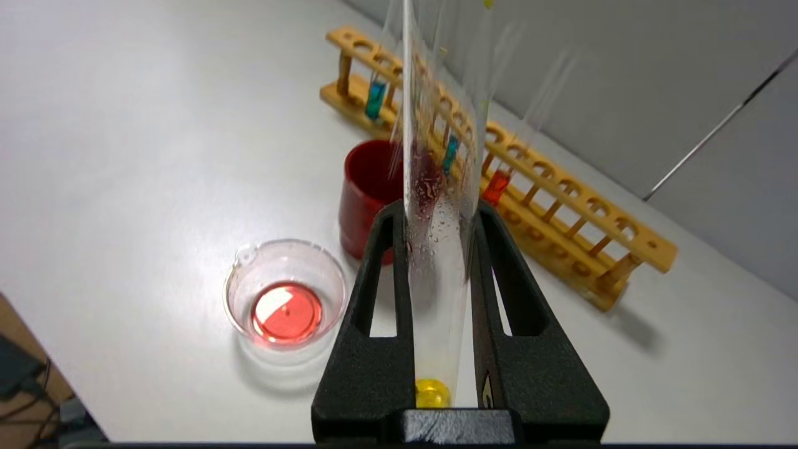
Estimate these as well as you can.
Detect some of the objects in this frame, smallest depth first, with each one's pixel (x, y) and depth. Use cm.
red cup: [367, 188]; 37.3 cm
wooden test tube rack: [572, 230]; 43.3 cm

